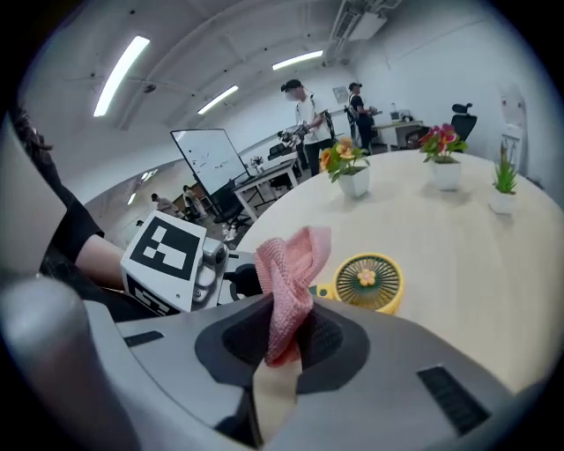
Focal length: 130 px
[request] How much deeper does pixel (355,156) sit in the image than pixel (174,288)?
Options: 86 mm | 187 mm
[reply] 187 mm
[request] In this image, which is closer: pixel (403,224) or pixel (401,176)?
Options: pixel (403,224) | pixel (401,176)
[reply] pixel (403,224)
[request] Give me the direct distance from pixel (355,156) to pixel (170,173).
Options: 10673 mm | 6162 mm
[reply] 6162 mm
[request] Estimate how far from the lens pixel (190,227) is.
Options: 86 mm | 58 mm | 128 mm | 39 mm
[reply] 128 mm
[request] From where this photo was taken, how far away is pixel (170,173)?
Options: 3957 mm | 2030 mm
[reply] 3957 mm
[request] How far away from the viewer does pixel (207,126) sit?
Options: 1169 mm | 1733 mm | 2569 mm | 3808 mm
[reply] 3808 mm
